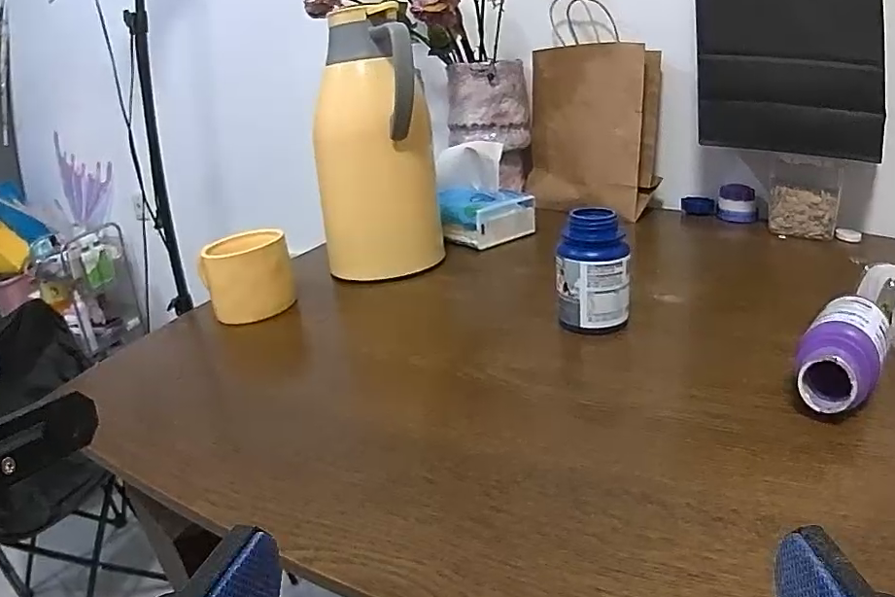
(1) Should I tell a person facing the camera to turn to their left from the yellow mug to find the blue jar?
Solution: yes
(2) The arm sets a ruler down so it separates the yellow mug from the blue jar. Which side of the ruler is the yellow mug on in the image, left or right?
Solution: left
